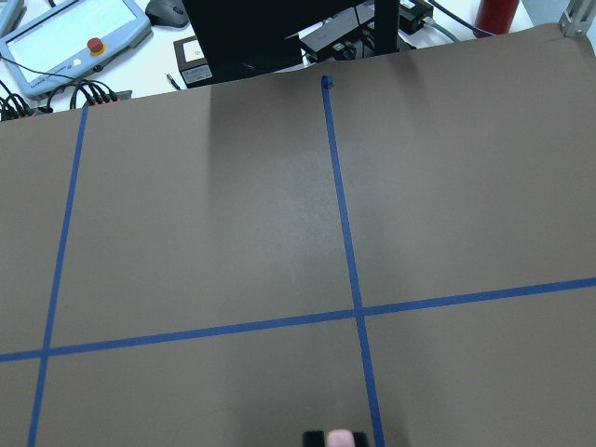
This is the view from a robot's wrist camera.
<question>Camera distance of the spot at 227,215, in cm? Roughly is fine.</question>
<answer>60 cm</answer>
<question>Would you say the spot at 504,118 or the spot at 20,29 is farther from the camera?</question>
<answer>the spot at 20,29</answer>
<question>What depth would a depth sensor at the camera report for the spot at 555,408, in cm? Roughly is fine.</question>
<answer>44 cm</answer>
